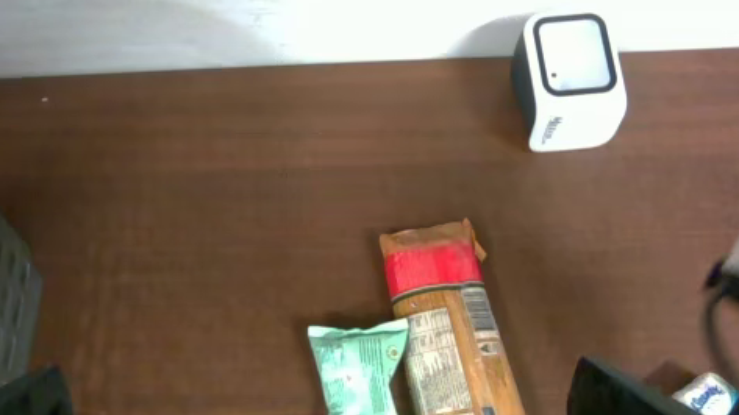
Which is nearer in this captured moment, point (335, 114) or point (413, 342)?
point (413, 342)

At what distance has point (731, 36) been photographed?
0.628 metres

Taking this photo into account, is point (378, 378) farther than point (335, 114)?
No

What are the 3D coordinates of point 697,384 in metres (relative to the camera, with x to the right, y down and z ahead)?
(0.259, 0.141, 0.422)

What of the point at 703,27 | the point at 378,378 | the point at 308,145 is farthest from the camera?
the point at 703,27

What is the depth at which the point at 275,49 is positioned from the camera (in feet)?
1.974

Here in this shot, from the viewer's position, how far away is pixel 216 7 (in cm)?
54.4

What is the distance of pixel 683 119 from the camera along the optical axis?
0.591 meters

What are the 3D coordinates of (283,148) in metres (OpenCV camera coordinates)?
(-0.096, -0.065, 0.559)

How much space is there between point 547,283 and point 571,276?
0.024 m

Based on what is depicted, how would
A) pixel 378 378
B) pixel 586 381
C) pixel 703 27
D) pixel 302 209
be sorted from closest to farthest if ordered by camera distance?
1. pixel 586 381
2. pixel 378 378
3. pixel 302 209
4. pixel 703 27

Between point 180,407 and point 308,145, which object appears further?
point 308,145

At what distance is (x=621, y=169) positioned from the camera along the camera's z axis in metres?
0.556

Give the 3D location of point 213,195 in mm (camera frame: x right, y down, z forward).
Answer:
(-167, -12, 527)

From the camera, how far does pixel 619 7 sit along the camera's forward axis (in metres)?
0.579

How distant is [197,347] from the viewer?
17.67 inches

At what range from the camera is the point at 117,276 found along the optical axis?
47.9 cm

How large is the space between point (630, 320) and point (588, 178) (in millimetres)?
151

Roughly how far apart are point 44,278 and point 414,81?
1.496 feet

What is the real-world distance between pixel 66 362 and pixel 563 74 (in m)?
0.549

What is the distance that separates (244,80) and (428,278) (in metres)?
0.337

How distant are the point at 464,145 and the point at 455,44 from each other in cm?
13.4

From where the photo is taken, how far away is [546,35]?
20.86 inches
